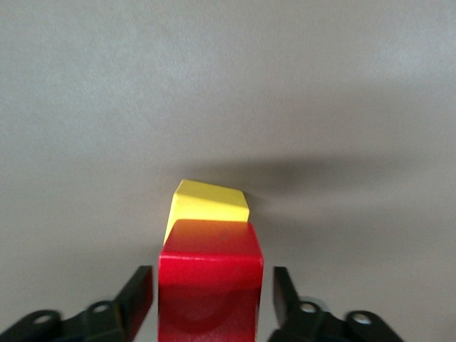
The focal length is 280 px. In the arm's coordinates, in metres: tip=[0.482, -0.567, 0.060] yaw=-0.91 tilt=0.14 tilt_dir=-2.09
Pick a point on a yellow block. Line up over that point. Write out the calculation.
Yellow block: pixel (209, 204)
Where the gripper would land: (212, 278)
Offset right in the image: about -0.001 m
Offset up in the image: about 0.041 m
Image right, in the arm's axes = (cos(yaw), sin(yaw)) = (cos(-0.91), sin(-0.91)) = (0.614, -0.790)
Image up, in the arm's axes = (-sin(yaw), cos(yaw)) = (0.790, 0.614)
Move = offset right * image right + offset up * image up = -0.001 * (0.614, -0.790) + 0.041 * (0.790, 0.614) = (0.032, 0.026) m
New position = tip + move = (0.482, -0.567) + (0.032, 0.026) = (0.514, -0.541) m
Length of the move = sqrt(0.032^2 + 0.026^2) = 0.041 m
Lined up already (within 0.02 m)? 0.041 >= 0.02, so no
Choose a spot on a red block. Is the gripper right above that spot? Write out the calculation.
Red block: pixel (211, 275)
Where the gripper would land: (212, 278)
Offset right in the image: about 0.001 m
Offset up in the image: about 0.022 m
Image right, in the arm's axes = (cos(yaw), sin(yaw)) = (cos(-0.91), sin(-0.91)) = (0.614, -0.790)
Image up, in the arm's axes = (-sin(yaw), cos(yaw)) = (0.790, 0.614)
Move = offset right * image right + offset up * image up = 0.001 * (0.614, -0.790) + 0.022 * (0.790, 0.614) = (0.018, 0.013) m
New position = tip + move = (0.482, -0.567) + (0.018, 0.013) = (0.500, -0.554) m
Length of the move = sqrt(0.018^2 + 0.013^2) = 0.022 m
Lined up (within 0.02 m)? 0.022 >= 0.02, so no
